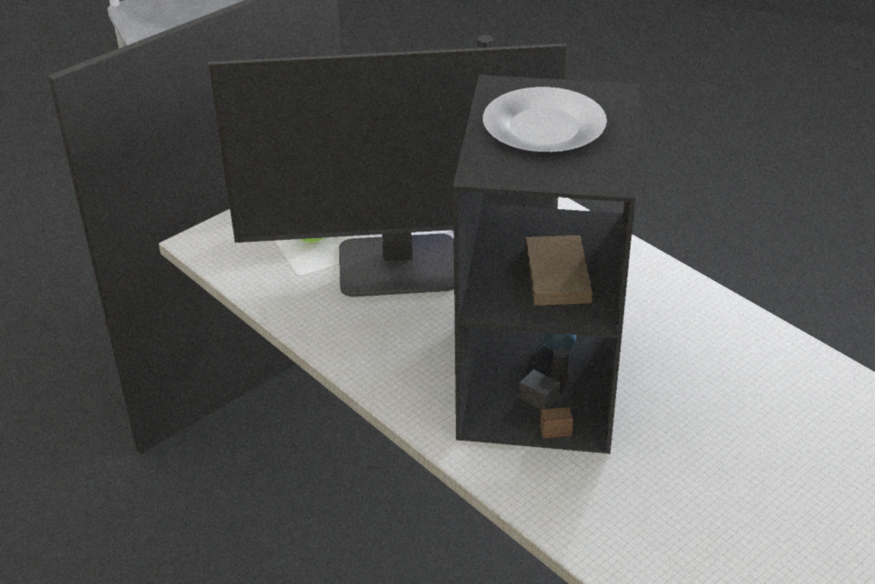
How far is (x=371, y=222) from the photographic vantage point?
2310 mm

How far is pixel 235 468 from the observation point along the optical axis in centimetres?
308.5

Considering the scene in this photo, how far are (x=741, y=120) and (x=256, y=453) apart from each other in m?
2.11

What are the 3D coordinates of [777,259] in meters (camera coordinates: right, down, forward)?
(0.987, -0.094, 3.689)

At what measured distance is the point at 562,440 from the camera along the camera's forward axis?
2.02 metres

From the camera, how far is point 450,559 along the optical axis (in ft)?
9.38

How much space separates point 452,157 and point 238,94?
1.270 feet

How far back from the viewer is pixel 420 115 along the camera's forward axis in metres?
2.18

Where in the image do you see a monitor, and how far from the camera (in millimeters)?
(361, 153), 2217 millimeters

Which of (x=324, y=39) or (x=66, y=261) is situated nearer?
(x=324, y=39)

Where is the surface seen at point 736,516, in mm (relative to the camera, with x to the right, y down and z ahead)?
(446, 335, 1899)

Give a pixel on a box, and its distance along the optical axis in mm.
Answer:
(558, 270), 1931 mm

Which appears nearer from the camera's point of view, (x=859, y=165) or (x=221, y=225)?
(x=221, y=225)

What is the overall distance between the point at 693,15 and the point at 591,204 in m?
1.35

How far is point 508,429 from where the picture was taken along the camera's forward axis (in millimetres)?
2039

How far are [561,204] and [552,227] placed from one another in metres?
0.49

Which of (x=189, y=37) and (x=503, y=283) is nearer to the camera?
(x=503, y=283)

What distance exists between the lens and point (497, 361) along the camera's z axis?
216.5 centimetres

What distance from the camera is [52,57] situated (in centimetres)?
470.8
